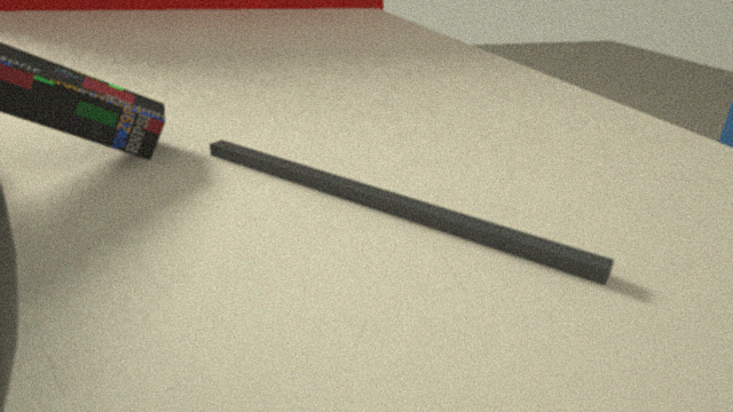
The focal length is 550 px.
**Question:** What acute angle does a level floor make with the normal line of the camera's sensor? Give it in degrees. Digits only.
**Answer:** 27

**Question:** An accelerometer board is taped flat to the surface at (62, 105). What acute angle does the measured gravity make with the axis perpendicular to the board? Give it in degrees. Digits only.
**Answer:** 90

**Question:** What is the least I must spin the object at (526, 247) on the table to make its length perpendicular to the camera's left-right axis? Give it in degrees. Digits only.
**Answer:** 57

